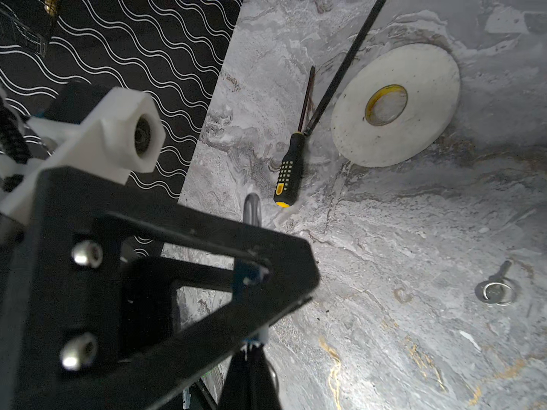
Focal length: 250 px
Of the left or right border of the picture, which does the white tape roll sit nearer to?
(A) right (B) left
(A) right

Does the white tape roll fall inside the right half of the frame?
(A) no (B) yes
(B) yes

